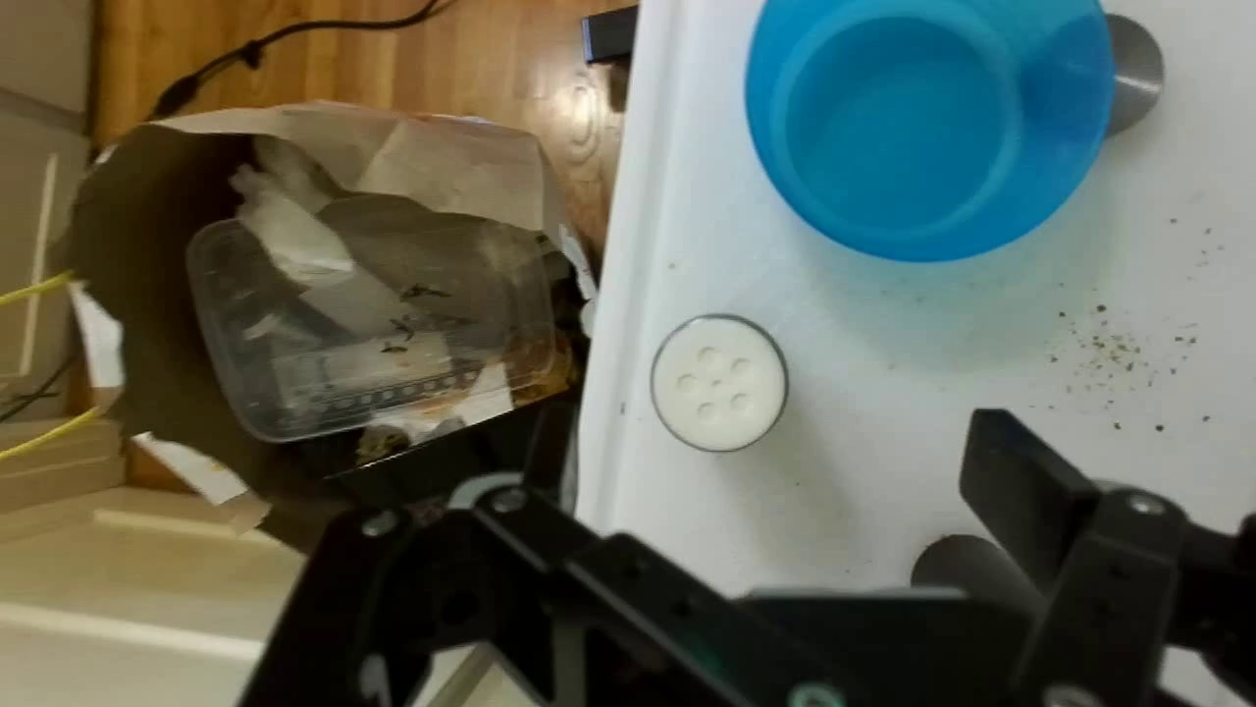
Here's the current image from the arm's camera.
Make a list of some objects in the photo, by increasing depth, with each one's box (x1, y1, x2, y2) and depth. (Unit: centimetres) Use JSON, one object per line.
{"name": "blue plastic bowl", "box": [746, 0, 1115, 261], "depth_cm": 28.4}
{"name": "clear plastic container", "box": [186, 195, 555, 442], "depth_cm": 51.6}

